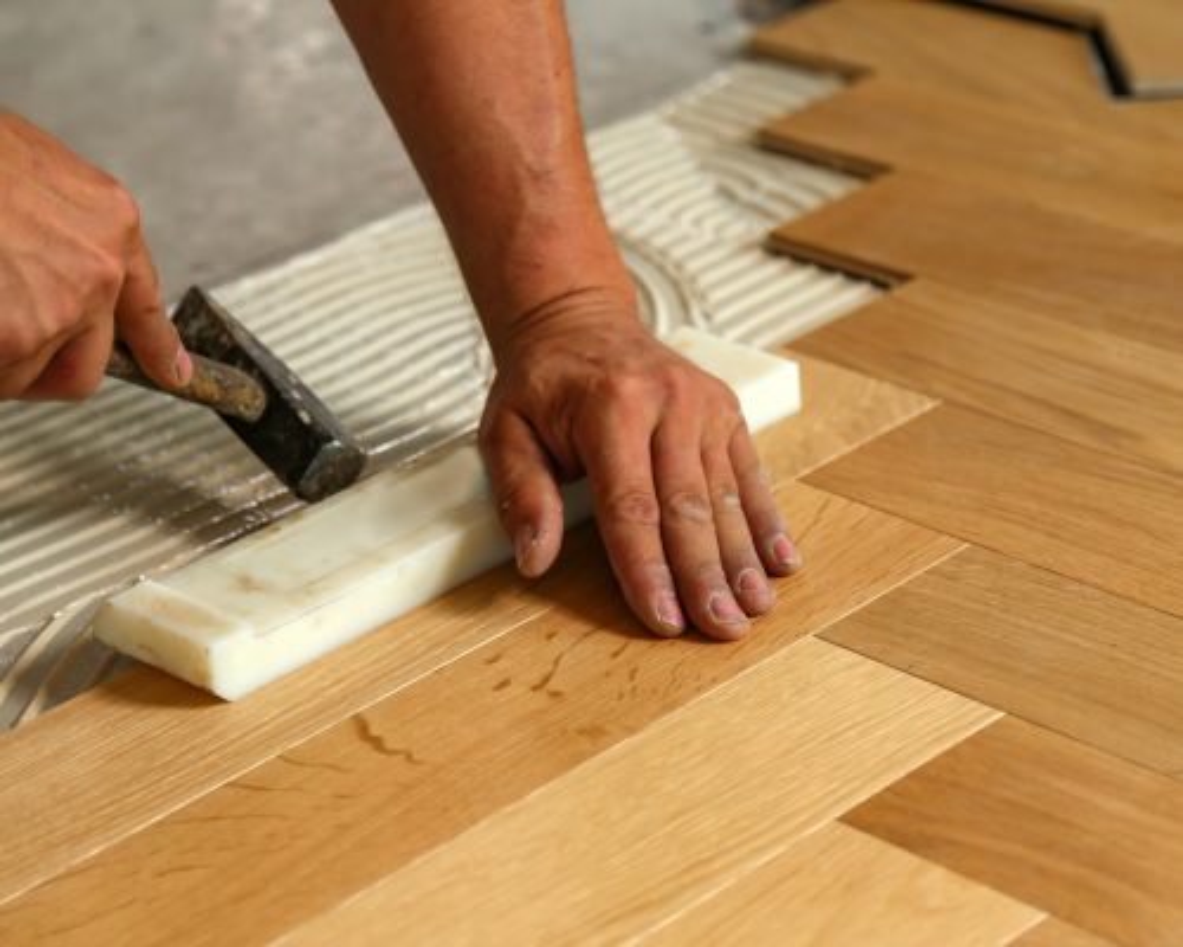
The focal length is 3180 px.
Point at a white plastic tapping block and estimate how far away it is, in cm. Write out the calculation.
Pixel: (365, 557)
Edges: (133, 656), (791, 363)
Span in pixels = sqrt((791 - 133)^2 + (656 - 363)^2) = 720 px
Physical span: about 37.0 cm
Distance from the camera = focal length * physical span / span in pixels = 3180 * 37.0 / 720 = 163.4 cm
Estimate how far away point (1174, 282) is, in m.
1.946
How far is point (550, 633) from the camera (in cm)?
162.2
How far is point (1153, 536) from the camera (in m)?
1.664
